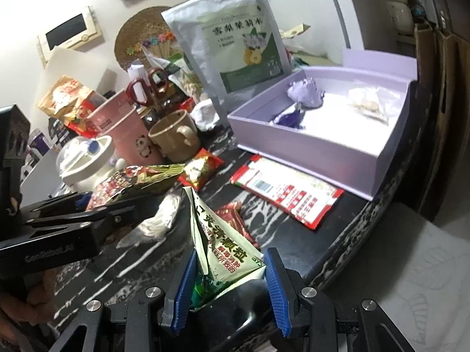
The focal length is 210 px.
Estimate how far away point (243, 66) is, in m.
0.319
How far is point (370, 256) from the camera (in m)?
0.364
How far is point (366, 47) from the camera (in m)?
0.350
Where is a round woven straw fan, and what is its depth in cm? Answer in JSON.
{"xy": [128, 50], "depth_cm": 42.7}
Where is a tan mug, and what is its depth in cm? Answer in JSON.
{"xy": [175, 133], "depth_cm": 33.0}
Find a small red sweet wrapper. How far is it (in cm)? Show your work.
Position in the image: (204, 163)
Edge pixels: (185, 185), (213, 155)
Size in pixels = √((213 - 185)² + (185 - 155)²) = 41 px
Real size ≈ 6.2 cm
Distance from the camera = focal length × real size / size in pixels = 210 × 6.2 / 41 = 31.8 cm
